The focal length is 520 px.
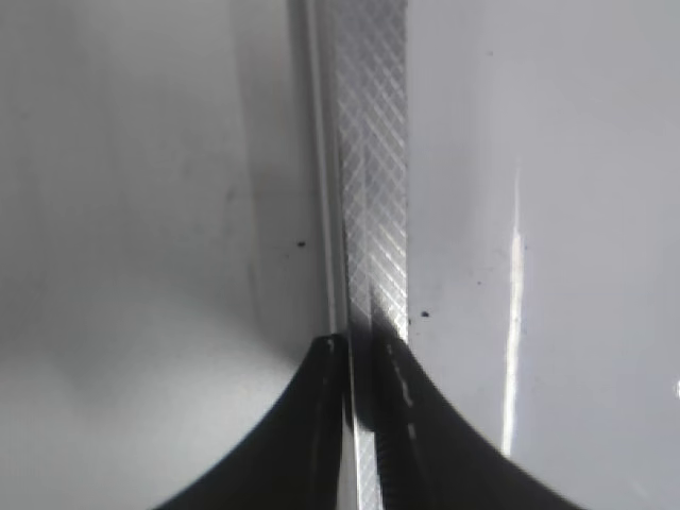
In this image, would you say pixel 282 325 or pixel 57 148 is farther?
pixel 282 325

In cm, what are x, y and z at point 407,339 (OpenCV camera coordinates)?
(1.7, 2.5, 13.1)

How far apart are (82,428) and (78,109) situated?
0.068 meters

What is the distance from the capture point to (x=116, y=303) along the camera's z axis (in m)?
0.109

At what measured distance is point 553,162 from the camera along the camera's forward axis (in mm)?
128

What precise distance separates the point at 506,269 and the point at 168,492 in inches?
3.90

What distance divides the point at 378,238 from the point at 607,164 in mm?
65

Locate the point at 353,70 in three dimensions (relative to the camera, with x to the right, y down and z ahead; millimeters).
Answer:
(3, -34, 105)

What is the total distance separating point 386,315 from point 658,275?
3.43 inches

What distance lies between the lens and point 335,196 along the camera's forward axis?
0.371ft

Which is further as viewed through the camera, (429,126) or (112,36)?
(429,126)

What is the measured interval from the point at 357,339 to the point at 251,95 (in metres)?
0.058

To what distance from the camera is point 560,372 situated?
0.493ft

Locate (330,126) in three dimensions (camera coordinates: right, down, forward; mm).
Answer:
(-2, -23, 109)

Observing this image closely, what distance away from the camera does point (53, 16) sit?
9.1 centimetres

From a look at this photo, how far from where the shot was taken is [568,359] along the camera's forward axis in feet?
0.492

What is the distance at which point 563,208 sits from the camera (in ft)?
0.438

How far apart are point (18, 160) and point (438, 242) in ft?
0.289

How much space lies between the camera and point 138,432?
11.9 centimetres

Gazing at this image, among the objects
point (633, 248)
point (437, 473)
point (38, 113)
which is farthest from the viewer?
point (633, 248)

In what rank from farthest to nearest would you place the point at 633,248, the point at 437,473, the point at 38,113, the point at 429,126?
the point at 633,248, the point at 429,126, the point at 38,113, the point at 437,473

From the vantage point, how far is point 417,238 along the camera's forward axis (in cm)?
12.3

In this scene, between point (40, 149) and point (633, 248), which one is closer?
point (40, 149)
